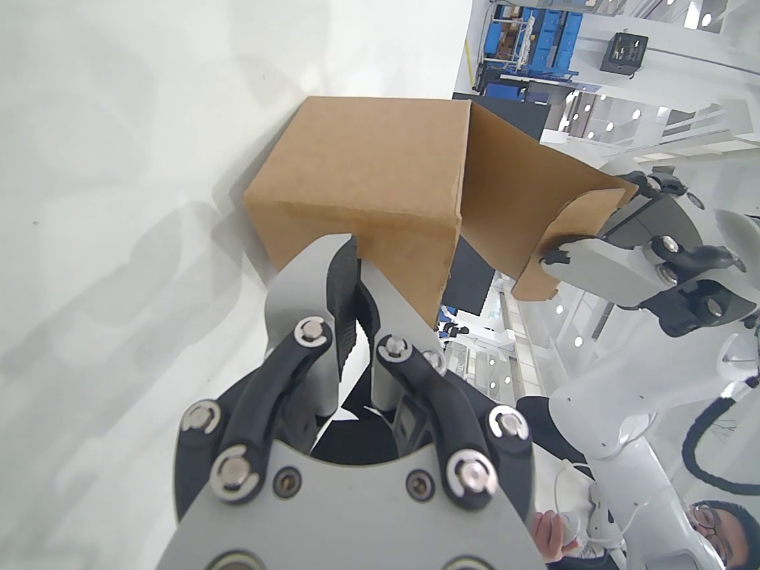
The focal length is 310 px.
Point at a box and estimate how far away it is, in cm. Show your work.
Location: (405, 175)
Endpoints: (274, 147), (547, 248)
Span in pixels = √((547 - 274)² + (248 - 147)²) = 291 px
Physical span ≈ 12.5 cm
Distance = focal length × physical span / span in pixels = 310 × 12.5 / 291 = 13.3 cm
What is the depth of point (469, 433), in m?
0.065
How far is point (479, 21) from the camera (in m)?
4.761
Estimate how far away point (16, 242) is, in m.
0.069
